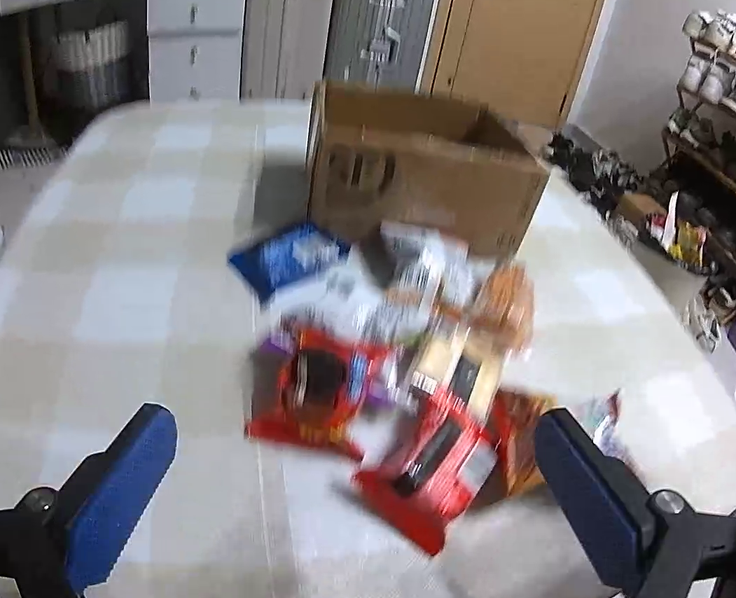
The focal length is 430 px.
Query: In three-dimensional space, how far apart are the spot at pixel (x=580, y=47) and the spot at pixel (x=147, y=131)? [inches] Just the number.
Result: 101.2
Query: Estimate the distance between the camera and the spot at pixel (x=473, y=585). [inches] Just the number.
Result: 7.9
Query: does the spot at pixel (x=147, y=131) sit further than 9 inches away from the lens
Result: yes
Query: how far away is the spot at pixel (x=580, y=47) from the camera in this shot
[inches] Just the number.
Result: 81.1
